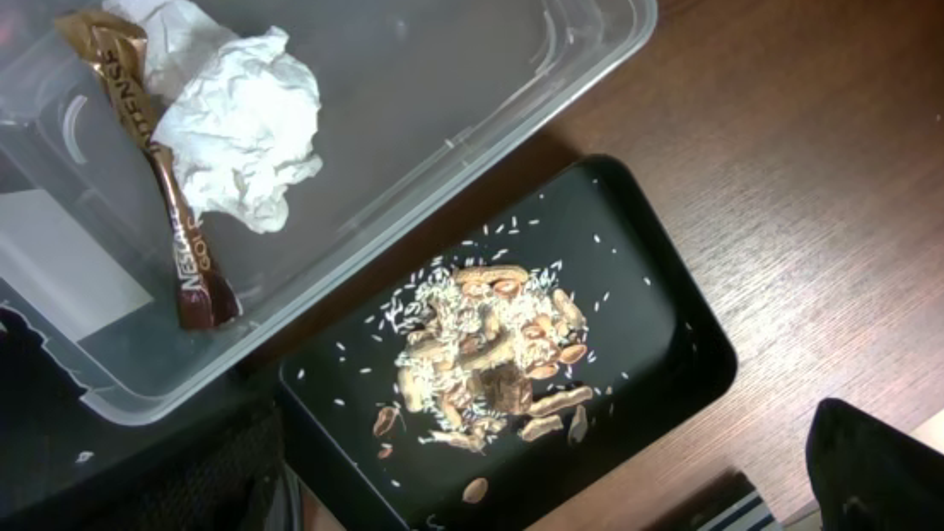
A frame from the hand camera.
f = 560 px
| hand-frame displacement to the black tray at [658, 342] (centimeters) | 8.2 to the right, then 17.3 down, then 25.6 forward |
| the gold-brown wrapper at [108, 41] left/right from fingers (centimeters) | 21.5 to the left |
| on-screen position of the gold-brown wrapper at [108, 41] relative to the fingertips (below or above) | above |
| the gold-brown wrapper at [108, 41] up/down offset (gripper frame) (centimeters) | 4.0 up |
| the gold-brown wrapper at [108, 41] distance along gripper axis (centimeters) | 21.0 |
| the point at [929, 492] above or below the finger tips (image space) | below |
